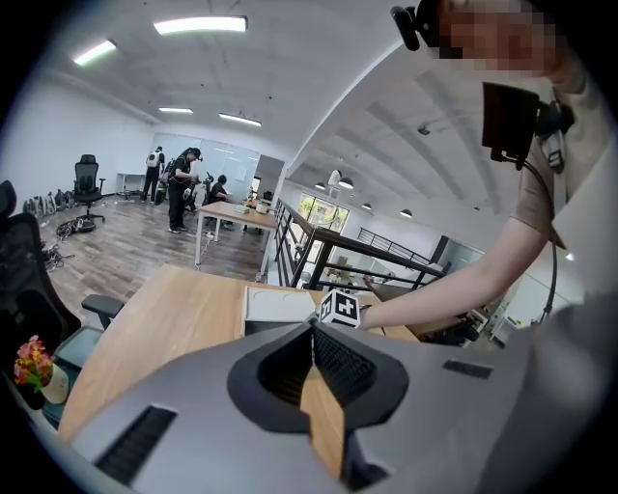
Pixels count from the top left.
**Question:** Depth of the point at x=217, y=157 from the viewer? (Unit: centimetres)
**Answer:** Approximately 369 centimetres

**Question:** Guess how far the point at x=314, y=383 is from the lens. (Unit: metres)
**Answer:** Approximately 0.30 metres

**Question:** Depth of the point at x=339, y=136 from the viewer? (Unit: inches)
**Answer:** Approximately 139 inches

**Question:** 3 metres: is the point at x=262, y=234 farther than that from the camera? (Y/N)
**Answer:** Y

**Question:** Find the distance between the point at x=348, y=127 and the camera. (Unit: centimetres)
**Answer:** Approximately 304 centimetres

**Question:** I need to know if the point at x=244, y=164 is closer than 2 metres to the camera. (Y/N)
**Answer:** N

